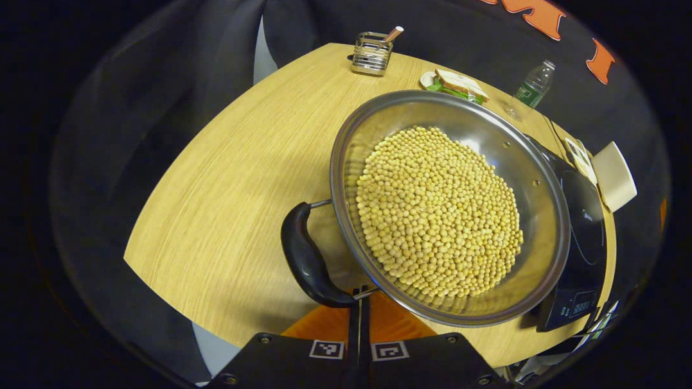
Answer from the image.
Does the camera see the spot at pixel (318, 199) at a greater distance than the spot at pixel (492, 79)?
=> no
What's the camera's distance to the spot at pixel (502, 79)? Use a full sentence.
=> The camera sees the spot at pixel (502, 79) at a depth of 0.425 meters.
Guess how far the spot at pixel (412, 151) is from the lens. Use a full sentence.
=> The depth of the spot at pixel (412, 151) is 0.203 meters.
How far does the spot at pixel (187, 214) sit from the spot at pixel (492, 79)? Use a full sentence.
=> Between the spot at pixel (492, 79) and the spot at pixel (187, 214), the distance is 0.858 meters.
Would you say the spot at pixel (187, 214) sits under 0.3 meters away from the camera?
=> yes
The spot at pixel (405, 140) — depth? Use a full sentence.
=> Seen from the camera, the spot at pixel (405, 140) lies at a depth of 0.208 meters.
Estimate how far the spot at pixel (318, 199) lies from the spot at pixel (502, 79) in the physical scene. Use a full sentence.
=> A string stretched from the spot at pixel (502, 79) to the spot at pixel (318, 199) would measure 0.748 meters.
